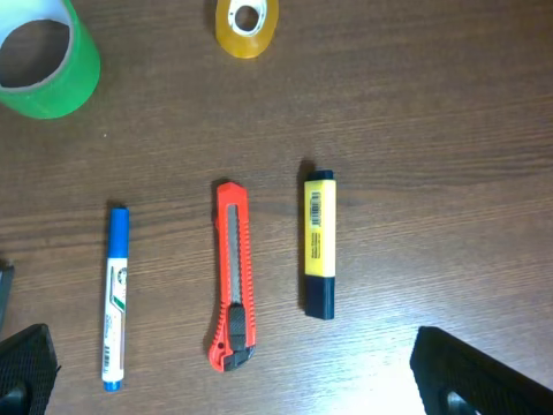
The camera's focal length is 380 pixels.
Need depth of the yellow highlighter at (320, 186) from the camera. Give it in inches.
11.5 inches.
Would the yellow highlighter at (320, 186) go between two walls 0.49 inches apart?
No.
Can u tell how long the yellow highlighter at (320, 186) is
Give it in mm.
116 millimetres.
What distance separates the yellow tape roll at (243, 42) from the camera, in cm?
30.1 centimetres.
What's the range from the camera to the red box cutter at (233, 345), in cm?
28.9 centimetres.
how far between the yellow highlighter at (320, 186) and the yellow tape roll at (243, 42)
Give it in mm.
132 millimetres.
